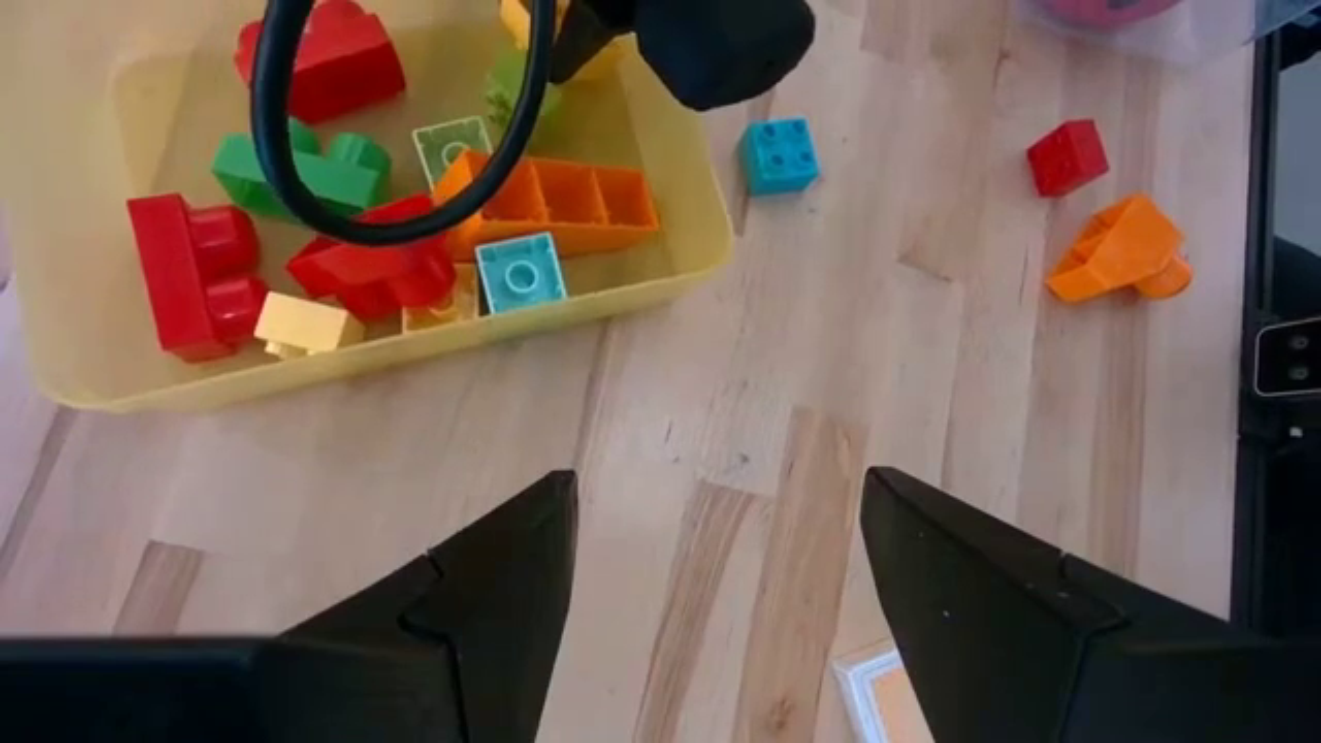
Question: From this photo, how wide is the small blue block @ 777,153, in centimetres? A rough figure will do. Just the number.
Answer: 4

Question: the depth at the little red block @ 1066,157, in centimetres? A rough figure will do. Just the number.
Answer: 37

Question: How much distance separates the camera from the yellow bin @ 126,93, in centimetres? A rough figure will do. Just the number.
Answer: 30

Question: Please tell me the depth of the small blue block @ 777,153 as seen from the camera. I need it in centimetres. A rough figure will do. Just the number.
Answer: 34

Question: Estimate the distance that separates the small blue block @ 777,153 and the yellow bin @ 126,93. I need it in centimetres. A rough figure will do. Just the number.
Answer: 31

